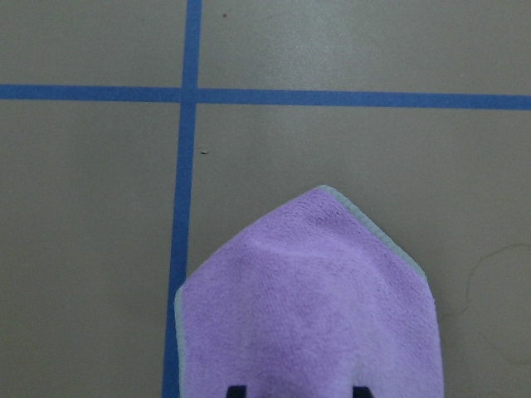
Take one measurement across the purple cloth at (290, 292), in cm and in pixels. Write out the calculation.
Real size ≈ 14.3 cm
Edge pixels: (177, 292), (430, 292)
Apparent size = 430 - 177 = 253 px
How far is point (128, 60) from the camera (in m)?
0.251
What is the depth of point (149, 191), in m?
0.237
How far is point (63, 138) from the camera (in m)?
0.242
